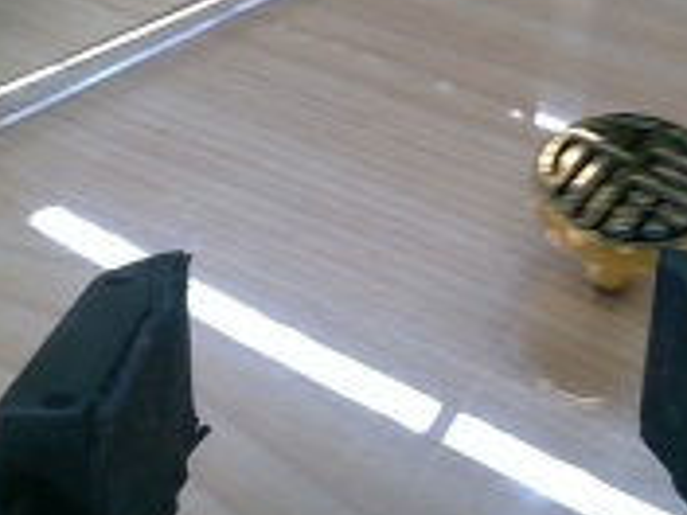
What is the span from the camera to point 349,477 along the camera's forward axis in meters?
0.14

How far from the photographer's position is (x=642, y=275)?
15.0 cm

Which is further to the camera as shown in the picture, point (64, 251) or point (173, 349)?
point (64, 251)

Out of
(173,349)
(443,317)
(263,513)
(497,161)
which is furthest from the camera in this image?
(497,161)

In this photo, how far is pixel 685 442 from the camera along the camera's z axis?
0.276 feet

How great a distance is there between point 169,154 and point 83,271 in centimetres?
3.6

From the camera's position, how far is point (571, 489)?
141 millimetres

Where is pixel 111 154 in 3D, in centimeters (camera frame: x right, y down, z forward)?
(-5.4, -2.4, 19.8)

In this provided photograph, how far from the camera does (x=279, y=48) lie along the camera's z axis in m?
0.22

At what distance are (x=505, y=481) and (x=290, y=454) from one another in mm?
37

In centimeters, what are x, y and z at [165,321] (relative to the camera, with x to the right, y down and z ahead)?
(-1.6, 0.6, 7.8)

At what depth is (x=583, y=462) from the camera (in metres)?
0.14

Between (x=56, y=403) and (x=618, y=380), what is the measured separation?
4.59 inches

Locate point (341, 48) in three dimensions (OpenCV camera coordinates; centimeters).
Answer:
(0.0, -5.3, 21.6)

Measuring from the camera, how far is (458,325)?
162 mm

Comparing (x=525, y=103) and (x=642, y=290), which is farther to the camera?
(x=525, y=103)

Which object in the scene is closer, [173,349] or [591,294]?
[173,349]

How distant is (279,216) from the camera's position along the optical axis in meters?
0.18

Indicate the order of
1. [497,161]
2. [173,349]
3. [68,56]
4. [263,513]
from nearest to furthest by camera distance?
1. [173,349]
2. [263,513]
3. [497,161]
4. [68,56]

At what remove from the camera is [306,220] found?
0.595 ft

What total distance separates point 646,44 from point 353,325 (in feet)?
0.35

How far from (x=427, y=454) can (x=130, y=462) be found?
8.7 centimetres
